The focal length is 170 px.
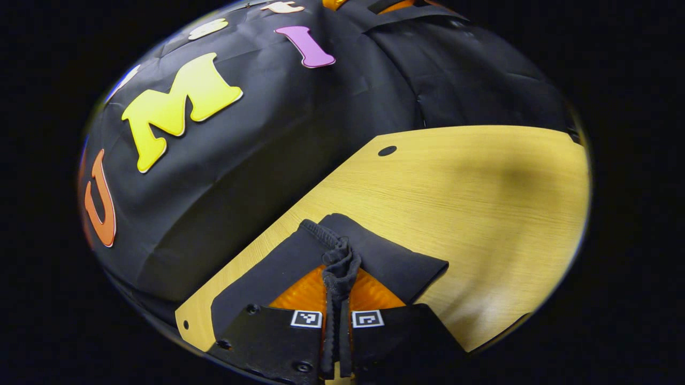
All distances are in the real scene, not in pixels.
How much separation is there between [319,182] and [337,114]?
0.249 m

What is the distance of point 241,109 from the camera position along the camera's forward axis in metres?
0.322

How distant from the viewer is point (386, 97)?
1.770 ft

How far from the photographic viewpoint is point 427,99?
52.1cm

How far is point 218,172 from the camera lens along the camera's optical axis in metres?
0.327

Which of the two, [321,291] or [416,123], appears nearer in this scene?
[321,291]

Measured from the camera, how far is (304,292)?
0.092m

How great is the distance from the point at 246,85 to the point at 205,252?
51.2 centimetres

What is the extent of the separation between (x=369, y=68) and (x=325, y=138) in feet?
1.270

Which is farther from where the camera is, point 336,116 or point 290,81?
point 336,116

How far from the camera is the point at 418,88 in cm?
50.7

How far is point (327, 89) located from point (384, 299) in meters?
0.574

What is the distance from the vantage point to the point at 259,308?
0.204 feet

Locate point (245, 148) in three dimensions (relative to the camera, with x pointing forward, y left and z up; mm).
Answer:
(355, 231, 129)

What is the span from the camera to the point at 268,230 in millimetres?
404

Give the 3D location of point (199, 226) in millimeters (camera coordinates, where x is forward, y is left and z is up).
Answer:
(311, 351, -88)

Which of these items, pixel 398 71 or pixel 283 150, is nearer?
pixel 283 150
